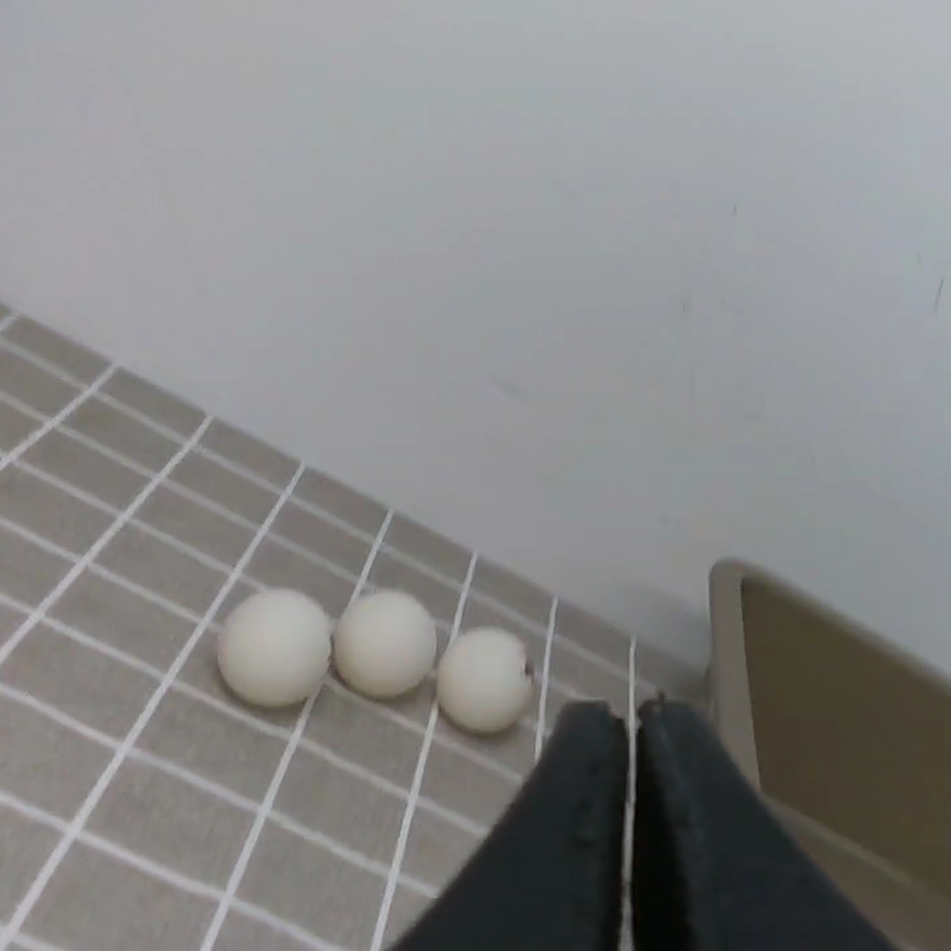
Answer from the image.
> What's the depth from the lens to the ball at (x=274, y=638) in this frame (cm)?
43.6
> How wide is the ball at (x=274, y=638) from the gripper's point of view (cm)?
4.1
